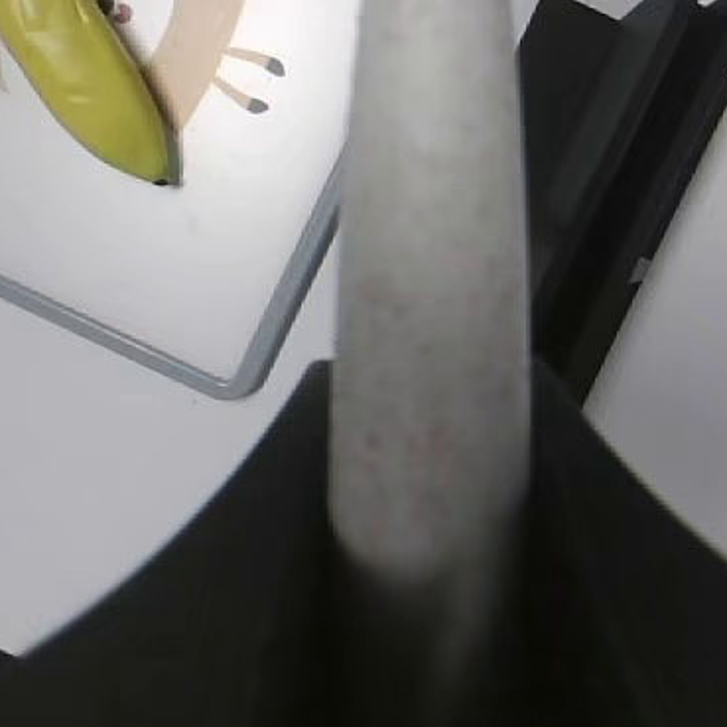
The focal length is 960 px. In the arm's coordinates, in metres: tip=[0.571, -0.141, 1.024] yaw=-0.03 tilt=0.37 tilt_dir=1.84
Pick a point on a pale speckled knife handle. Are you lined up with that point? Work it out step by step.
Pale speckled knife handle: at (438, 150)
Spot straight below the gripper: (429, 433)
Offset right in the picture ≈ 0.004 m
Offset up in the picture ≈ 0.035 m
Picture right, in the arm's axes = (cos(yaw), sin(yaw)) = (cos(-0.03), sin(-0.03)) = (1.000, -0.030)
Picture up, in the arm's axes = (-sin(yaw), cos(yaw)) = (0.030, 1.000)
Move = offset right × picture right + offset up × picture up = 0.004 × (1.000, -0.030) + 0.035 × (0.030, 1.000) = (0.005, 0.035) m
New position = tip + move = (0.571, -0.141) + (0.005, 0.035) = (0.576, -0.106) m
Length of the move = √(0.005² + 0.035²) = 0.035 m
Lined up (within 0.02 m)? 0.035 ≥ 0.02, so no
